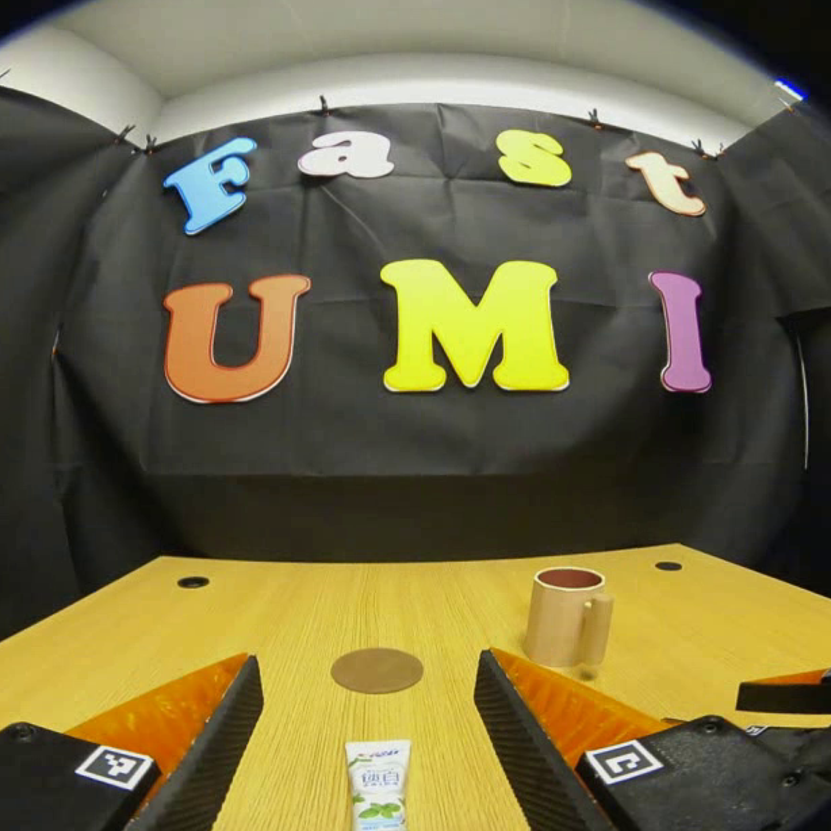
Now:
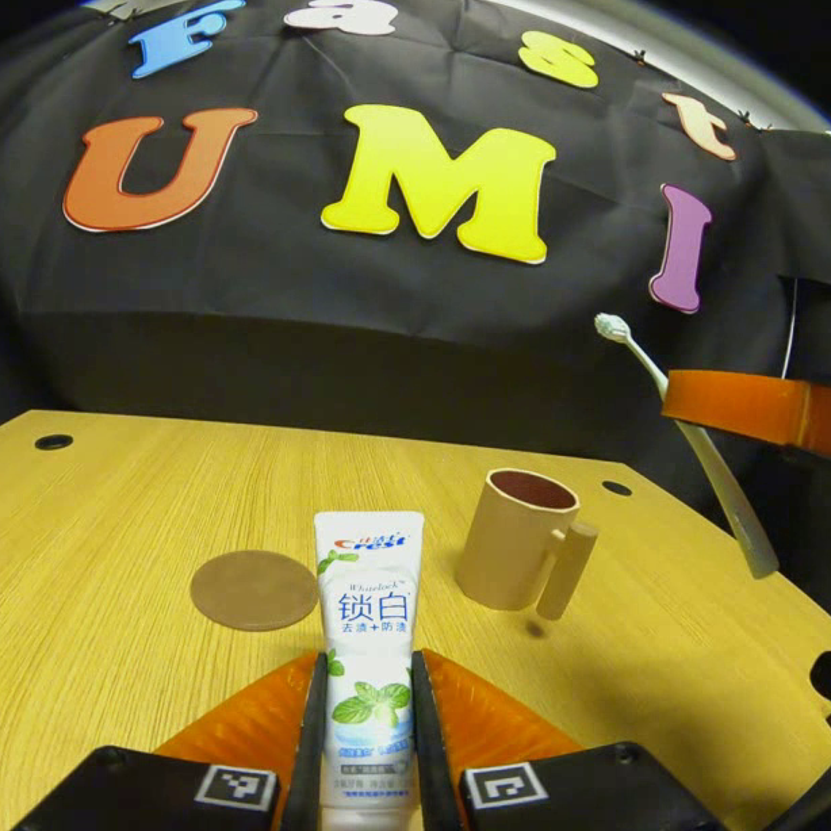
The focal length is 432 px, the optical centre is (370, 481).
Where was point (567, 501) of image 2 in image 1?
[595, 580]
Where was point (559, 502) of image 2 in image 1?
[588, 582]
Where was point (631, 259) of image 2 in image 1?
[640, 358]
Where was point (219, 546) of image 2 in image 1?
[347, 647]
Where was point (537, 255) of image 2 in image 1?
[562, 380]
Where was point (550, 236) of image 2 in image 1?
[568, 359]
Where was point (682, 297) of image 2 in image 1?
[694, 379]
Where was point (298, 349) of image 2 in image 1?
[385, 496]
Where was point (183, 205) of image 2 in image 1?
[271, 377]
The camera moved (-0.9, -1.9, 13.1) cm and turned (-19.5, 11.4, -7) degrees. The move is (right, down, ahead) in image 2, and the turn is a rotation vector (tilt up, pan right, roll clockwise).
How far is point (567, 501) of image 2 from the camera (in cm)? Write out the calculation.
Same point in image 1: (595, 580)
Lens distortion: too large to triangulate
Depth ~ 28.1 cm
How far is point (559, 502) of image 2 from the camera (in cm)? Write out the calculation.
Same point in image 1: (588, 582)
Lens distortion: too large to triangulate
Depth ~ 28.8 cm
